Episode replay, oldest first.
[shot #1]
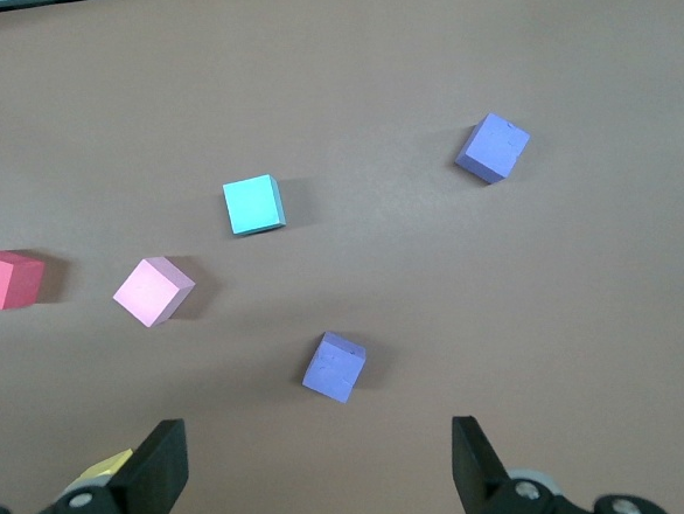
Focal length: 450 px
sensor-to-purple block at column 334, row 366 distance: 56.0 centimetres
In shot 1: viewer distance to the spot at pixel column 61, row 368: 62.8 centimetres
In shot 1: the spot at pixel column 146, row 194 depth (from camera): 61.7 centimetres
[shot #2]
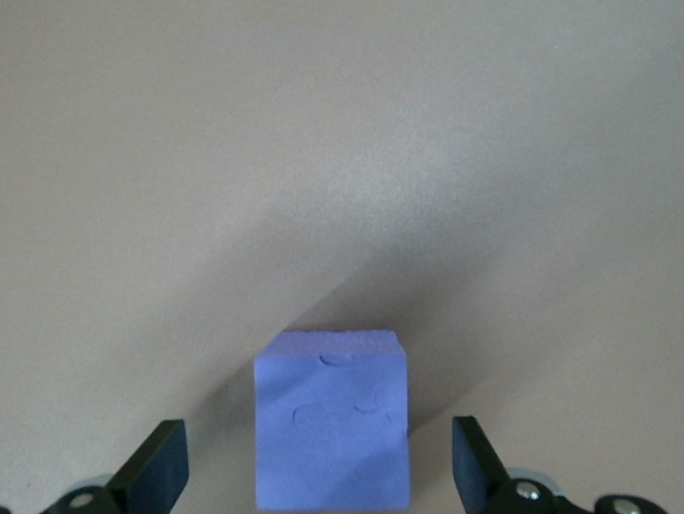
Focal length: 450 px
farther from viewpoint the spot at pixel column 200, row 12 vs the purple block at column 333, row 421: The spot at pixel column 200, row 12
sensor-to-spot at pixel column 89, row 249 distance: 23.6 centimetres
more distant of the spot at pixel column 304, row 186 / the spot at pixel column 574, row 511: The spot at pixel column 304, row 186
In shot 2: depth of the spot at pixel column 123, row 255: 23.5 centimetres
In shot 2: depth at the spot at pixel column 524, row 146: 22.8 centimetres
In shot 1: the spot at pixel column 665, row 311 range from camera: 60.5 centimetres
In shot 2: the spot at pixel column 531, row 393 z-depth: 22.8 centimetres
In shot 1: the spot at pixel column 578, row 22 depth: 59.5 centimetres
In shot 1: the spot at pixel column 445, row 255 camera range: 61.0 centimetres
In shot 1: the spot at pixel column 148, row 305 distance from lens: 56.0 centimetres
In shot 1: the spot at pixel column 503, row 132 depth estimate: 54.5 centimetres
